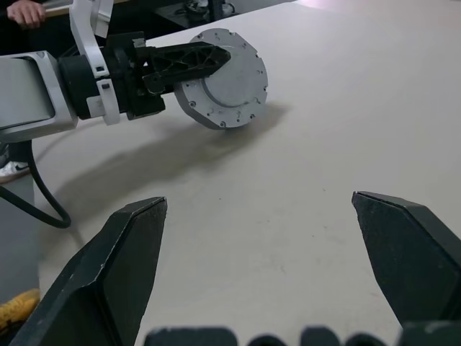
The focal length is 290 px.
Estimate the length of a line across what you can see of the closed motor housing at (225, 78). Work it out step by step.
Physical span ≈ 9.6 cm
Edges: (209, 127), (240, 35)
Apparent span = √((240 - 209)² + (127 - 35)²) = 97 px
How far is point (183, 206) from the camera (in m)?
0.227
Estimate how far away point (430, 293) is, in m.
0.065
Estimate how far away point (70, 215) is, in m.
0.237
